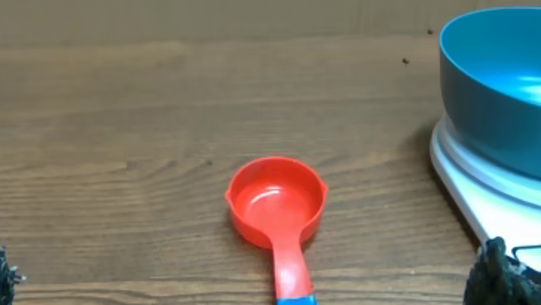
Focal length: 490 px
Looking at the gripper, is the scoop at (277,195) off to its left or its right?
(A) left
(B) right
B
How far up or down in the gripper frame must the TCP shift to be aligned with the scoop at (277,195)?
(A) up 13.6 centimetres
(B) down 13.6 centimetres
B
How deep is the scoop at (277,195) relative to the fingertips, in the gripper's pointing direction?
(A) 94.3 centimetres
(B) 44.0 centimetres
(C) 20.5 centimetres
C
